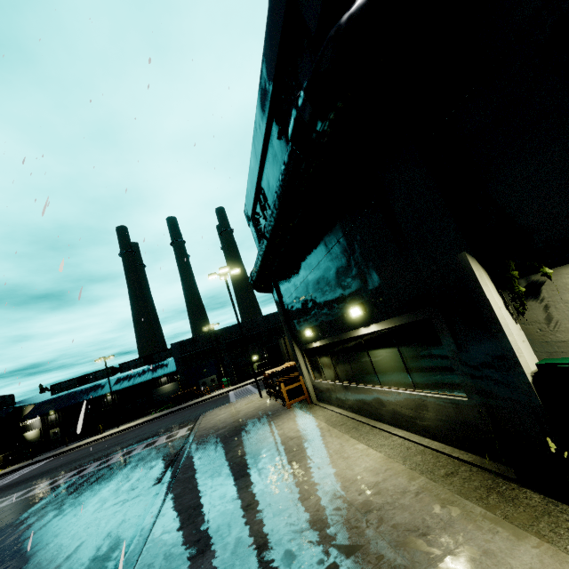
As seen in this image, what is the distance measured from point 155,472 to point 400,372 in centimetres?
1108

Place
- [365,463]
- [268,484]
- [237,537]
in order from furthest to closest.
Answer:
[268,484] > [365,463] > [237,537]

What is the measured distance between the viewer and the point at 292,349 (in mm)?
14555

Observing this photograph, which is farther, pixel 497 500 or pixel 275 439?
pixel 275 439

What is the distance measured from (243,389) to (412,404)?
31251mm

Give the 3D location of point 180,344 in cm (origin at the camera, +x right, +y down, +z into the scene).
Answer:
(-1860, 1069, 5066)

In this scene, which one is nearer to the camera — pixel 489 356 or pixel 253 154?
pixel 489 356

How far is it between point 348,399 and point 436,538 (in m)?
6.42

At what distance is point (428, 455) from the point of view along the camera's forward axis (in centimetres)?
564

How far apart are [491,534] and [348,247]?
5.50m

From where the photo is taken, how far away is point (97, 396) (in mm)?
47125

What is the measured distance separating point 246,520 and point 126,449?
776 inches

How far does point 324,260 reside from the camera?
869 centimetres

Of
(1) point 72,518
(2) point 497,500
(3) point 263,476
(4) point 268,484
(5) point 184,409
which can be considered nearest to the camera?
(2) point 497,500

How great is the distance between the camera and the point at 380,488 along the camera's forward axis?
4.85m

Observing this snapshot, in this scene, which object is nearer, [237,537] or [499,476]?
[499,476]

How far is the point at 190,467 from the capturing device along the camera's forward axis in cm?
982

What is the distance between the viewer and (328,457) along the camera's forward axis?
679 cm

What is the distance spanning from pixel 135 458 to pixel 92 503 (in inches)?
233

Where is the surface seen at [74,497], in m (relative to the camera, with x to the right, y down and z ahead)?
(-9.05, 9.17, 12.25)

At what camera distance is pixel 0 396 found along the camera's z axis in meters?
46.4

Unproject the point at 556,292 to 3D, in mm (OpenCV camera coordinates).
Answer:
(3069, 95, 3215)

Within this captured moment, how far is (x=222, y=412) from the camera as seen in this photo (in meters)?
20.2
